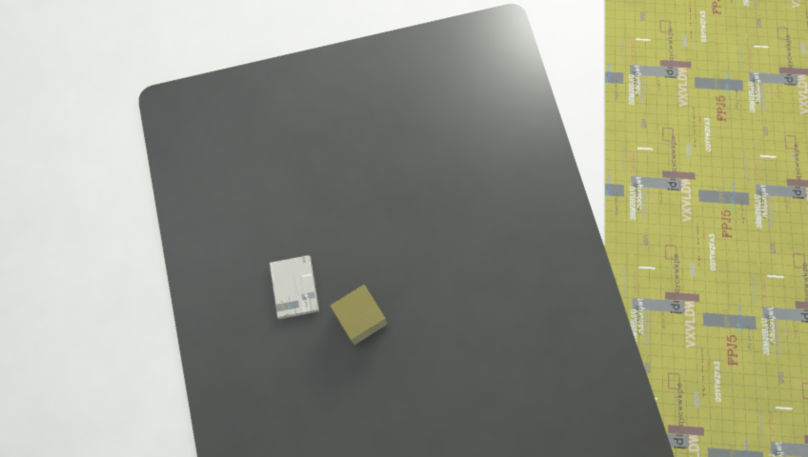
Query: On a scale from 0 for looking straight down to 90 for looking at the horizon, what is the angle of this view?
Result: About 15 deg.
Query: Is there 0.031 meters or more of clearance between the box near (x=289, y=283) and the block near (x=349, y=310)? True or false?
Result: False.
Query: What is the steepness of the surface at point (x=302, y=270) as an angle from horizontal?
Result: About 0 deg.
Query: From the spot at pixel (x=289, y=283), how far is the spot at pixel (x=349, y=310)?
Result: About 0.077 meters.
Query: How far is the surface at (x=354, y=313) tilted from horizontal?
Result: About 0 deg.
